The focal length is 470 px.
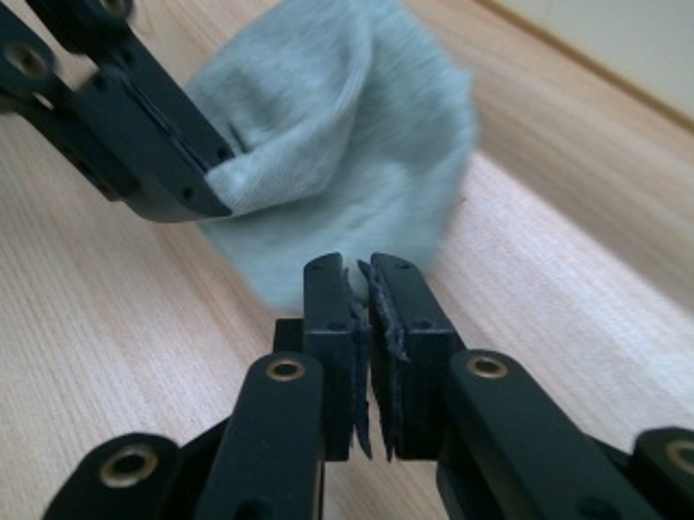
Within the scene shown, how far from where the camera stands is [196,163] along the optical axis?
9.7 centimetres

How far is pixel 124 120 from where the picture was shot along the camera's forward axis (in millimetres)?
93

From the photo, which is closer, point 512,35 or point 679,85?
point 679,85

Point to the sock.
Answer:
(345, 141)

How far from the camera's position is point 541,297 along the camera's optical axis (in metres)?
0.12

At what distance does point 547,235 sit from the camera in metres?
0.13

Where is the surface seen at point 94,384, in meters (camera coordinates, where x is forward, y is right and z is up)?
(0.128, -0.071, -0.035)

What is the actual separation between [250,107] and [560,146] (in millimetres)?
89

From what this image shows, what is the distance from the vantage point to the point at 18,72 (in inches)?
3.12

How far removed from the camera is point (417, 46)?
10.6 cm

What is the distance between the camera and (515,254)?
0.13 m

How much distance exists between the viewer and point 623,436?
0.11m

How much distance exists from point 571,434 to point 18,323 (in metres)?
0.15

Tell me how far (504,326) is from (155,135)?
9.5 centimetres

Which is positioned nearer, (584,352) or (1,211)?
(584,352)

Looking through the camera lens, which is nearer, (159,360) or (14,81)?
(14,81)

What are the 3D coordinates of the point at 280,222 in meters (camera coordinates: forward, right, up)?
(0.111, -0.016, 0.009)
